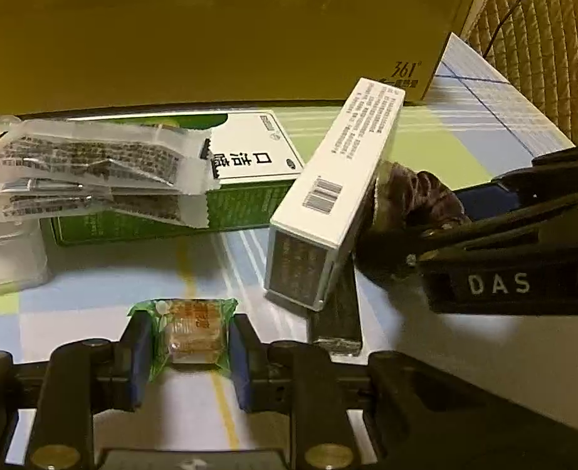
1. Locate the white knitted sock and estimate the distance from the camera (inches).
I can't tell, because I don't see any white knitted sock.
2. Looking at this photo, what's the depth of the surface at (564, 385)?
7.8 in or so.
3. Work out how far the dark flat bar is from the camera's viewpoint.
Looks like 7.2 in.
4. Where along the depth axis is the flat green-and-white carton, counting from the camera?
Depth: 7.7 in.
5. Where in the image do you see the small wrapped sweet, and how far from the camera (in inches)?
(189, 332), 5.9 in
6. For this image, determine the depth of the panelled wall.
There isn't a panelled wall in this view.
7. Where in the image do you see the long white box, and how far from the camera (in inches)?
(337, 194), 6.8 in
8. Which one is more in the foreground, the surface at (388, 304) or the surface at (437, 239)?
It's the surface at (437, 239).
